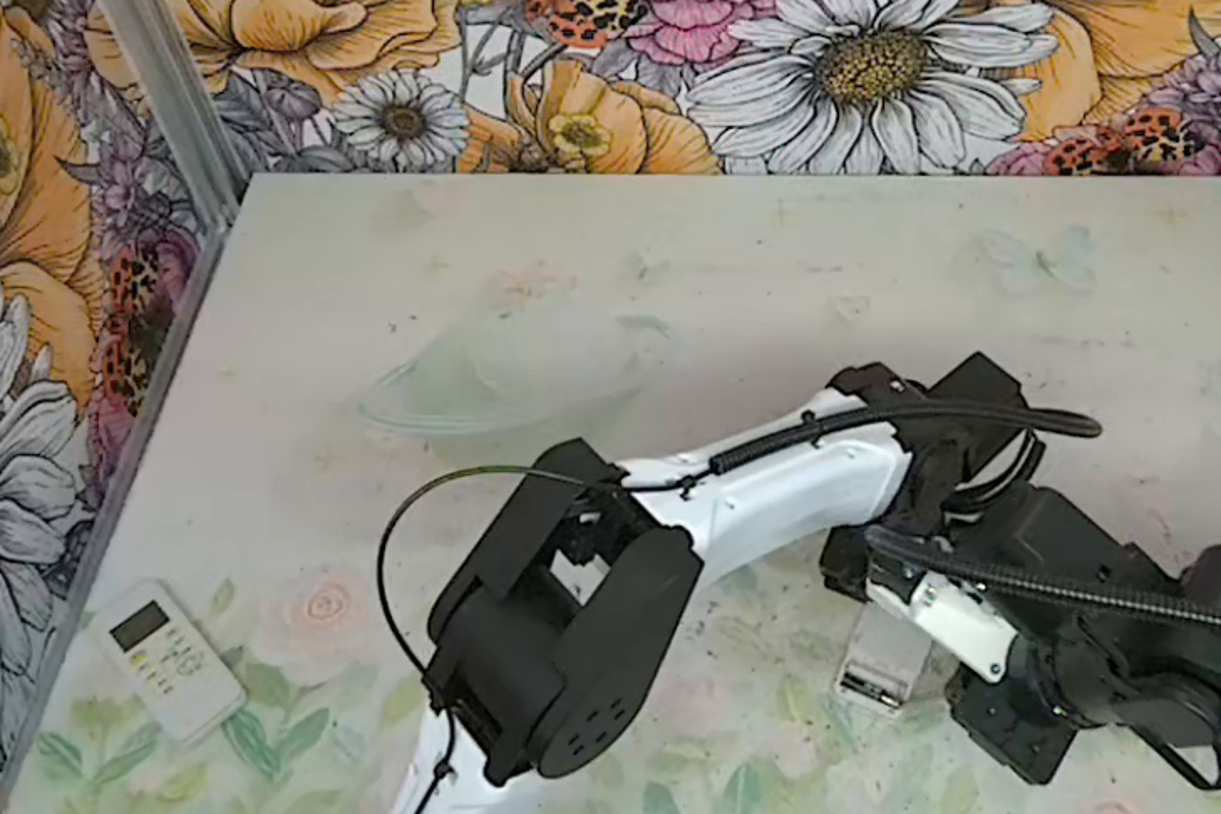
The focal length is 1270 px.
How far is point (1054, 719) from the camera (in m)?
0.664
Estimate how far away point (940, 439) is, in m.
0.708
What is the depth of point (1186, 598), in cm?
56.1
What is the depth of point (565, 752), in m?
0.558
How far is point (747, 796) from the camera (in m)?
0.868
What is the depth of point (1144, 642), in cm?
55.9
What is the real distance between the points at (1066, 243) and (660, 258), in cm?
38.5
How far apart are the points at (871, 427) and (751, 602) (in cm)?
33.0
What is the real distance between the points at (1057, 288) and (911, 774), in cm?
47.7
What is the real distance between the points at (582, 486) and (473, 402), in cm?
54.5
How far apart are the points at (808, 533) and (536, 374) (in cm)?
51.9
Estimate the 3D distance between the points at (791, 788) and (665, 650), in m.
0.360
